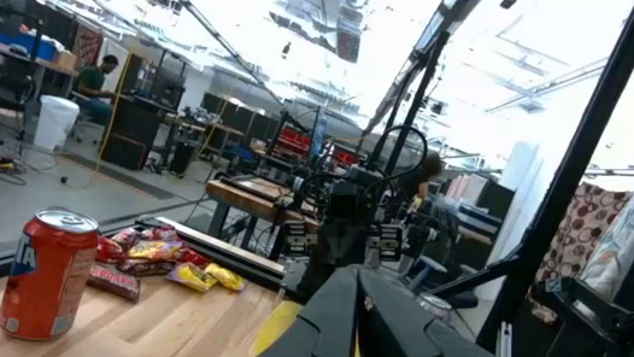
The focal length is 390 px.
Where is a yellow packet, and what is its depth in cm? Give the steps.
Location: (230, 281)
Endpoints: (206, 268), (242, 286)
Apparent span = √((242 - 206)² + (286 - 268)²) = 40 px
True span ≈ 7.3 cm
Distance from the camera = focal length × true span / apparent span = 390 × 7.3 / 40 = 71.2 cm
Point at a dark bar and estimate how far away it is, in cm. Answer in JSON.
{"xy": [587, 132], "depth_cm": 70.2}
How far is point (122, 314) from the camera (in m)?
0.491
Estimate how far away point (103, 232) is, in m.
0.678
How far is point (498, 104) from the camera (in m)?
5.012
